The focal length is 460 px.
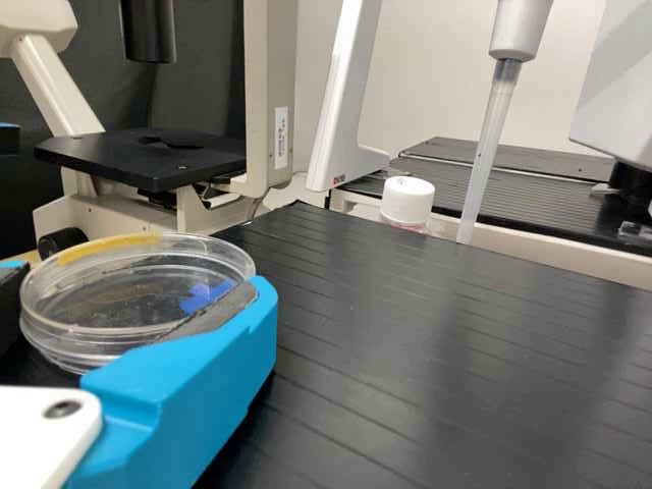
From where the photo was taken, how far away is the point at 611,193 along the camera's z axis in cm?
49.8

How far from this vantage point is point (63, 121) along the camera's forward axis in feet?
1.61

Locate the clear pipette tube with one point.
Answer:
(484, 153)

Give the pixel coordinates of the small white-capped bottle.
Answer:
[408, 202]
